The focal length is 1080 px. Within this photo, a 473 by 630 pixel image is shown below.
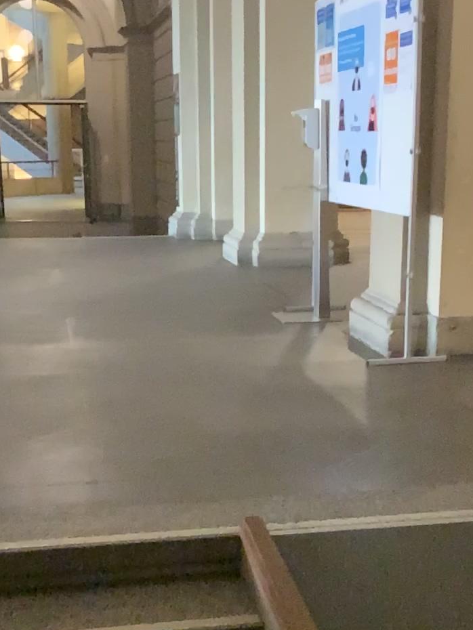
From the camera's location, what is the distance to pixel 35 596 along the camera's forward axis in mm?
2924

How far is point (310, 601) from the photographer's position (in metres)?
2.68

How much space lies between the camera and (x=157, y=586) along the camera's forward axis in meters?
3.00

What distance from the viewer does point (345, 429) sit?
4.15m

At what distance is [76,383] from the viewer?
16.0 feet

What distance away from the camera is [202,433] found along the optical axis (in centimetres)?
408

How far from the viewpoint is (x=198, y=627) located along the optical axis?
9.13 feet

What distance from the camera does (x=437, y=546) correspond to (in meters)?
3.01
